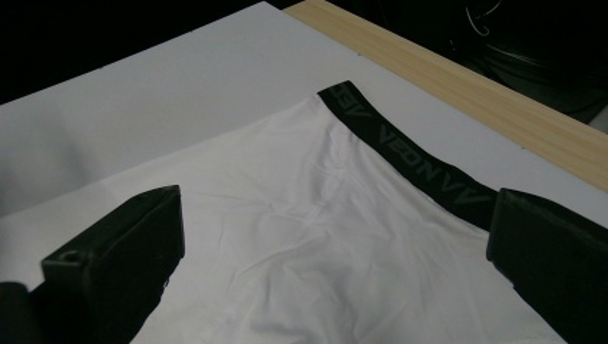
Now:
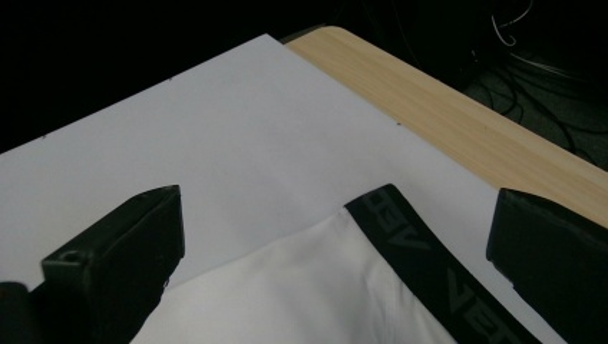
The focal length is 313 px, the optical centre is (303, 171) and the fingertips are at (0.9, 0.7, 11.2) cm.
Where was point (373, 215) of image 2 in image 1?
[335, 99]
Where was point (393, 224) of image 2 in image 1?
[348, 103]
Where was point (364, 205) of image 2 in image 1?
[330, 93]
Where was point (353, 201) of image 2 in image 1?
[322, 91]
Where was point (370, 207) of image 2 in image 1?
[334, 94]
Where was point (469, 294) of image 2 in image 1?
[392, 136]
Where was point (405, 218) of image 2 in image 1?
[356, 100]
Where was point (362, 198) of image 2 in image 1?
[329, 89]
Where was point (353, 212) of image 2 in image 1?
[322, 97]
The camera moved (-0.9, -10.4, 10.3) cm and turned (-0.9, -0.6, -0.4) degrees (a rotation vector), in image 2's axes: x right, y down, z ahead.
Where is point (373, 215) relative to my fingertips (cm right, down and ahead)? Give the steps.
Match in image 1: (335, 99)
Lens distortion: small
Without the rotation = (335, 99) rotated by (0.9, 0.6, 0.4) degrees = (339, 94)
Disparity in y = 94 - 215 = -121 px
Pixels from centre = 94 - 171 = -77 px
Depth = (focal length * move down - pixels from centre * move ahead) / disparity = (313 * (-10.4) - (-77) * 10.3) / (-121) = (-3255.2 - (-793.1)) / (-121) = -2462.1 / (-121) = 20.3 cm
Right of the camera = (x - centre x) * depth / focal length = (373 - 303) * 20.3 / 313 = 4.5 cm
Down from the camera = (y - centre y) * depth / focal length = (215 - 171) * 20.3 / 313 = 2.9 cm
Offset = (right, down, depth) - fingertips = (4.5, 2.9, 20.3) - (0.9, 0.7, 11.2) = (3.6, 2.2, 9.1) cm
Would the fingertips close on that exact spot? no
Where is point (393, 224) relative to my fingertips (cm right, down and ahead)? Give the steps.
Match in image 1: (348, 103)
Lens distortion: small
Without the rotation = (348, 103) rotated by (0.9, 0.6, 0.4) degrees = (352, 98)
Disparity in y = 98 - 224 = -126 px
Pixels from centre = 98 - 171 = -73 px
Depth = (focal length * move down - pixels from centre * move ahead) / disparity = (313 * (-10.4) - (-73) * 10.3) / (-126) = (-3255.2 - (-751.9)) / (-126) = -2503.3 / (-126) = 19.9 cm
Right of the camera = (x - centre x) * depth / focal length = (393 - 303) * 19.9 / 313 = 5.7 cm
Down from the camera = (y - centre y) * depth / focal length = (224 - 171) * 19.9 / 313 = 3.4 cm
Offset = (right, down, depth) - fingertips = (5.7, 3.4, 19.9) - (0.9, 0.7, 11.2) = (4.8, 2.7, 8.7) cm
Would the fingertips close on that exact spot? no
